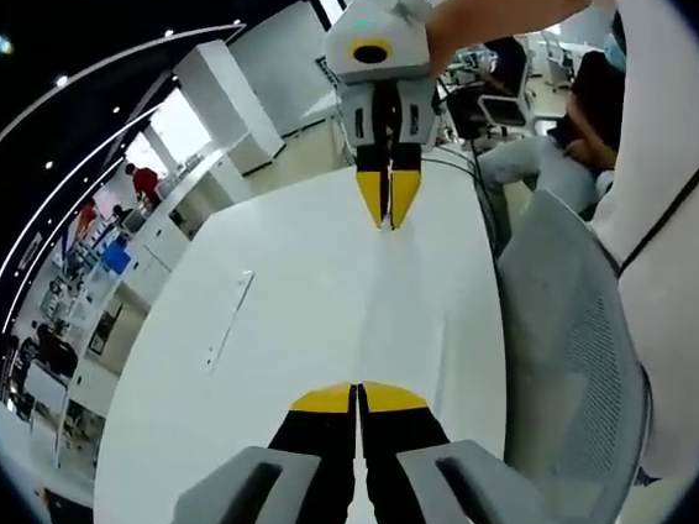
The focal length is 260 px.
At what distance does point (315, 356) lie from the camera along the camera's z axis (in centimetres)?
43.3

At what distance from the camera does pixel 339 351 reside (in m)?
0.423

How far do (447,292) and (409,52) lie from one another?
360 mm

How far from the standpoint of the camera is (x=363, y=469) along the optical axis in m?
0.270

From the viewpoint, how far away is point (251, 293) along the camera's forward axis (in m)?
0.627

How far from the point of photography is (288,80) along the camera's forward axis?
3.850 metres

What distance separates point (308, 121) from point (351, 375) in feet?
16.456

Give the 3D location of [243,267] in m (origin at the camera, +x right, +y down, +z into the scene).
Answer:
(-0.311, 0.016, 0.725)

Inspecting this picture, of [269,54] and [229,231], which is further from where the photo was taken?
[269,54]

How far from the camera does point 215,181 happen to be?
107.52 inches

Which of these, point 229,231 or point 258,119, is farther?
point 258,119

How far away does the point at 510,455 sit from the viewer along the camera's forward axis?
21.6 cm

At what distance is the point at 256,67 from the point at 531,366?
545.5cm

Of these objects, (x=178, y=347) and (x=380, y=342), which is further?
(x=178, y=347)

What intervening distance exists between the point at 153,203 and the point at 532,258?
4.623m

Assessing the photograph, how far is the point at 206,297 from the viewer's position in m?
0.715

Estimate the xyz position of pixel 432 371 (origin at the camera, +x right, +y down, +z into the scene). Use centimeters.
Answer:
(11.8, 15.6, 33.6)

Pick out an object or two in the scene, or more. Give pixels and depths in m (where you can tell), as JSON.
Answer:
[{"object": "thin white strip", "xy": [230, 316], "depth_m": 0.601}, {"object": "grey mesh chair", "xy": [576, 347]}, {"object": "clear plastic zip bag", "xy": [408, 316]}, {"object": "white table", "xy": [272, 273], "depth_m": 0.647}]
